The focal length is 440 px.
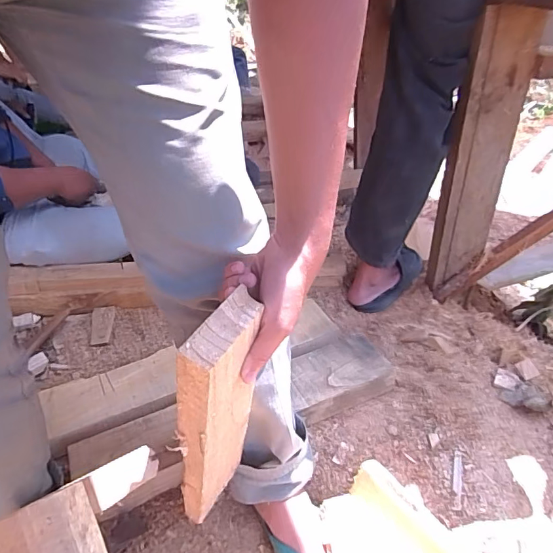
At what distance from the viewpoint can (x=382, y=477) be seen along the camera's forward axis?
640mm

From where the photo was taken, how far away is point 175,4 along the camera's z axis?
0.370 metres

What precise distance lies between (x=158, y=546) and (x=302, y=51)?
676mm

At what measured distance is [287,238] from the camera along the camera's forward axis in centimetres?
38.9

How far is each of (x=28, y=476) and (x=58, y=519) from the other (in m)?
0.261

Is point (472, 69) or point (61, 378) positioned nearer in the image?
point (472, 69)

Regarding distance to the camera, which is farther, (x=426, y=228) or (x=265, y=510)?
(x=426, y=228)

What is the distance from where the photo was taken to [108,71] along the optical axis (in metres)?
0.375

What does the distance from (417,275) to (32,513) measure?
0.982 metres

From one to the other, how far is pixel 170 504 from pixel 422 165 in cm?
73.8

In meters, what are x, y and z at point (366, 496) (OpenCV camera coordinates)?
(0.129, 0.314, 0.635)

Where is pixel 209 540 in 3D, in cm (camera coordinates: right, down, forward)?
(-9.9, 38.9, 65.5)

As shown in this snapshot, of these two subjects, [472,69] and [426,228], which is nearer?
[472,69]

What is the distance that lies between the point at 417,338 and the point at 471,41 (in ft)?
1.853

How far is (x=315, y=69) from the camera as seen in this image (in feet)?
1.099

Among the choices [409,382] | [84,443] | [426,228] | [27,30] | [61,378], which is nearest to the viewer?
[27,30]

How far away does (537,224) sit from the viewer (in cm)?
101.5

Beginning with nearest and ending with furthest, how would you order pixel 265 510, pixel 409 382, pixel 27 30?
pixel 27 30 < pixel 265 510 < pixel 409 382

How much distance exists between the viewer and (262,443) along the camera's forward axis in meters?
0.594

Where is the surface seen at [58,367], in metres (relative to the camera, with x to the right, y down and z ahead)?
(-0.467, 0.195, 0.955)

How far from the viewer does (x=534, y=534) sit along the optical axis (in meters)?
0.638

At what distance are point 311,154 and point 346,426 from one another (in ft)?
1.875

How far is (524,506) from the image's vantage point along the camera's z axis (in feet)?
2.207
